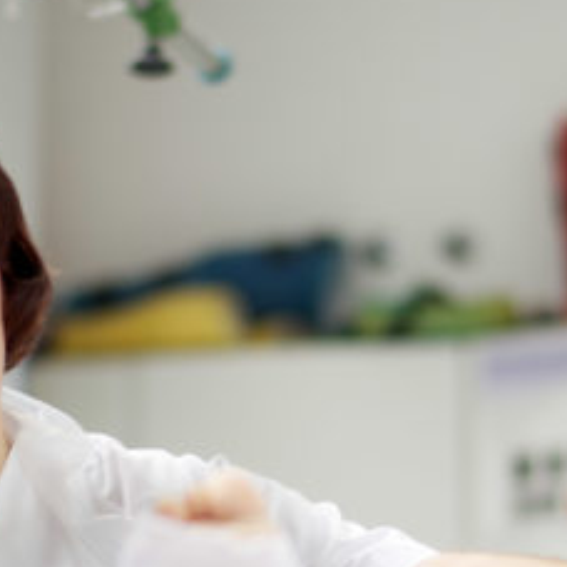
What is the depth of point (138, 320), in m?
4.207
